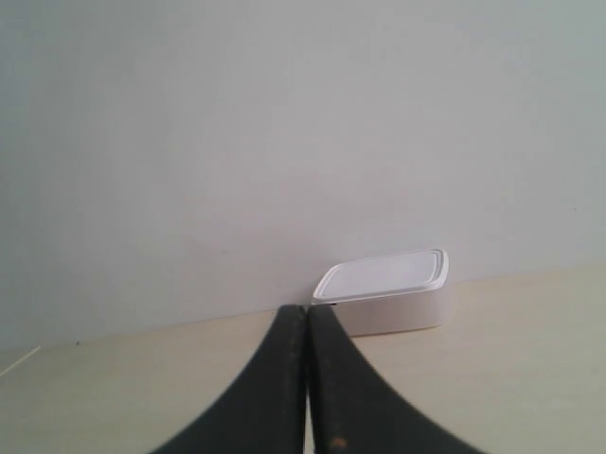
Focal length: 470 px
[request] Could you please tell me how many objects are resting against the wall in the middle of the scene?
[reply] There is one object there.
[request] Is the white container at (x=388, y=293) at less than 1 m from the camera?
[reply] Yes
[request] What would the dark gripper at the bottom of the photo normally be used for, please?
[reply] Grasping and holding objects
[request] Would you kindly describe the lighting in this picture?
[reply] The lighting is soft and rather dim, with no harsh shadows.
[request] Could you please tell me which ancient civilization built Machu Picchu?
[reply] The Inca
